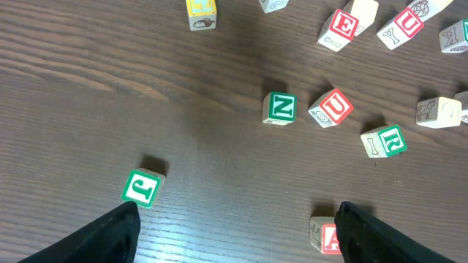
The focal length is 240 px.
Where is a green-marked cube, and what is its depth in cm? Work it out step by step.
Pixel: (145, 181)
Edge pixels: (127, 182), (159, 192)
Size in pixels = sqrt((159 - 127)^2 + (192 - 182)^2) = 34 px
Actual size ≈ 3.2 cm
Depth = focal length * actual size / size in pixels = 240 * 3.2 / 34 = 22.6 cm
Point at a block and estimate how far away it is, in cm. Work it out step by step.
Pixel: (332, 107)
Edge pixels: (318, 121), (344, 96)
Size in pixels = sqrt((344 - 318)^2 + (121 - 96)^2) = 36 px
Actual size ≈ 3.9 cm
Depth = focal length * actual size / size in pixels = 240 * 3.9 / 36 = 26.0 cm
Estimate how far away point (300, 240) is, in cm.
26.8
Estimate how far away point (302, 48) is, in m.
0.29
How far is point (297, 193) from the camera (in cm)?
27.3
